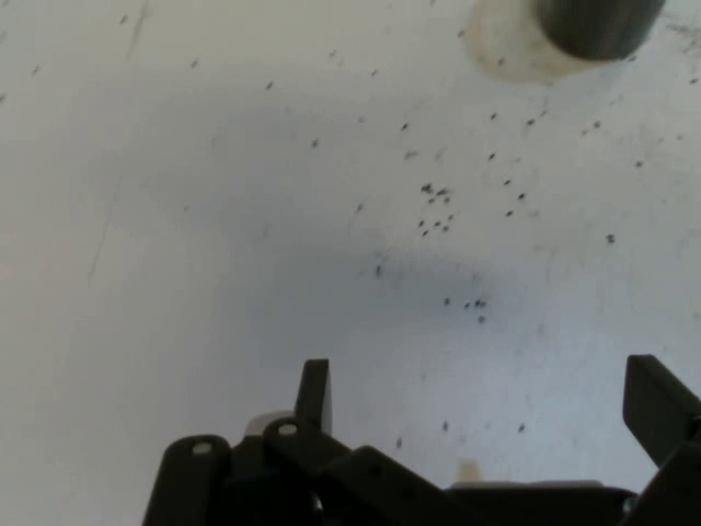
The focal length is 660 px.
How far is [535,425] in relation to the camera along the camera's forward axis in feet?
1.040

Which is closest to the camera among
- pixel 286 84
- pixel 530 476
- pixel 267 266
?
pixel 530 476

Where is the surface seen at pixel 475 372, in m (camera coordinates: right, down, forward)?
(0.061, 0.054, 0.328)

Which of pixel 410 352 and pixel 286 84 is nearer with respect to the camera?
pixel 410 352

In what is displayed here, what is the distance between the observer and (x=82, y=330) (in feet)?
1.151

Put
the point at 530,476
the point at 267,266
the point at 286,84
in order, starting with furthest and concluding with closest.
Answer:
the point at 286,84, the point at 267,266, the point at 530,476

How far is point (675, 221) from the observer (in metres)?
0.348

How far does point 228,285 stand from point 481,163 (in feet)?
0.505

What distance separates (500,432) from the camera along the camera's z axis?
0.317m

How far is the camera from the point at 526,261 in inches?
13.64

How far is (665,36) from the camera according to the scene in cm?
38.9

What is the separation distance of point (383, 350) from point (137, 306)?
5.24 inches

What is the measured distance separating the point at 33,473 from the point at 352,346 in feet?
0.548

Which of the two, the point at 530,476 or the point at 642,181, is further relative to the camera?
the point at 642,181

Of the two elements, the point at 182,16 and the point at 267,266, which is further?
the point at 182,16

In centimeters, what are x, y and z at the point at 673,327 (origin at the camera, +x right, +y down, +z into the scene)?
(15.8, 3.2, 32.9)

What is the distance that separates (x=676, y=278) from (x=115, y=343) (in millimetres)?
289

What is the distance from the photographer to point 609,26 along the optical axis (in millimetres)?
360

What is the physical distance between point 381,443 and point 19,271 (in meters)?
0.218

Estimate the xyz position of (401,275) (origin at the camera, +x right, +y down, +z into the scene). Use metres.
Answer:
(0.026, 0.007, 0.348)

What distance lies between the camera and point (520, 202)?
0.358 m

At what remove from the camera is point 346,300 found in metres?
0.346

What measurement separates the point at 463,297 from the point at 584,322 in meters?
0.060
